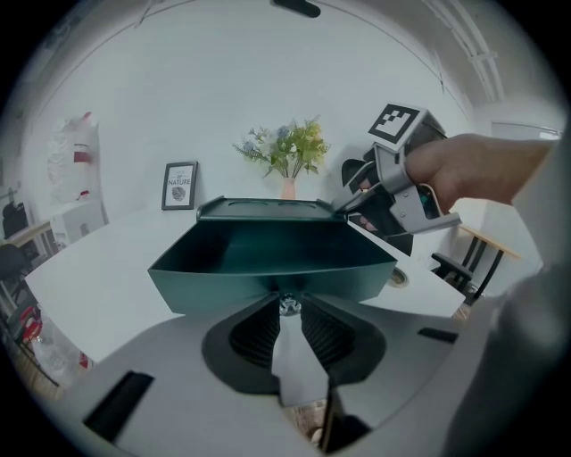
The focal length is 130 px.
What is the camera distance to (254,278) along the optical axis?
0.352ft

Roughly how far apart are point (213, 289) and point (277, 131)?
40.1cm

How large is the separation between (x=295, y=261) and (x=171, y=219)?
0.554 meters

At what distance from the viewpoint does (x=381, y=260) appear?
14.3 centimetres

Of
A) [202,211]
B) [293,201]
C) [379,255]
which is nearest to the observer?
[379,255]

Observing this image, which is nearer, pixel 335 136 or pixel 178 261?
pixel 178 261

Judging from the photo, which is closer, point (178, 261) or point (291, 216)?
point (178, 261)

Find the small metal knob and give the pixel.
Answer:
(287, 306)

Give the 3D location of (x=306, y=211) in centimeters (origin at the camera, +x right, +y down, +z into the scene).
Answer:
(3.5, -2.7, 23.8)

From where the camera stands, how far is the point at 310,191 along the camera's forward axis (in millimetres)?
606

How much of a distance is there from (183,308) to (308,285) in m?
0.136

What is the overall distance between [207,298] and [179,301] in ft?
0.123

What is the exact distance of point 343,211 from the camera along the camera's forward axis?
219 mm

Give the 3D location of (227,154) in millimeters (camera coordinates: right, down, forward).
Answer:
(-245, -300, 494)

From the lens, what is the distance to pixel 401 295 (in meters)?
0.144

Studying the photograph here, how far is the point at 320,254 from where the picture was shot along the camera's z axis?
0.709 feet

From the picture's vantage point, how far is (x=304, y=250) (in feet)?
0.741

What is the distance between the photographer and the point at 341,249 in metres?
0.212
